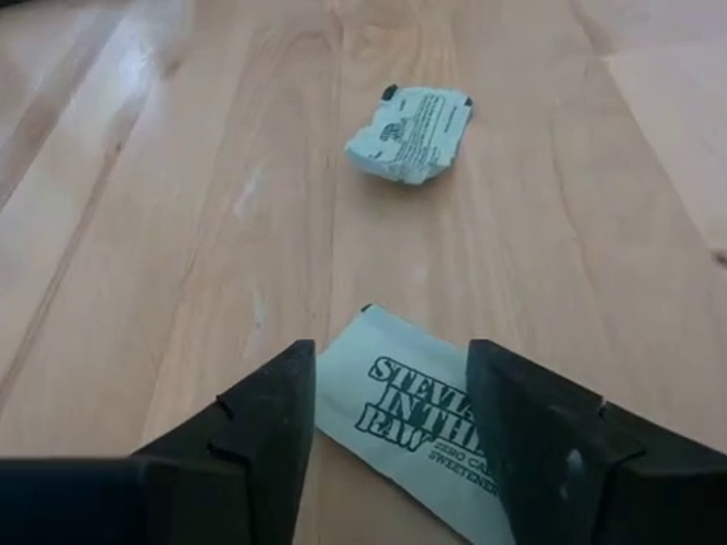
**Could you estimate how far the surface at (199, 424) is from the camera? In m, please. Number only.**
0.066

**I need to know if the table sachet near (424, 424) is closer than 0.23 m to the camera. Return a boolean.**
True

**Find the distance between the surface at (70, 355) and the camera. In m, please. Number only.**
0.142

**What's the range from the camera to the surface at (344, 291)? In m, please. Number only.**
0.139

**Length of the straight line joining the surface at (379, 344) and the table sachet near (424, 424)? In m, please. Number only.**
0.024

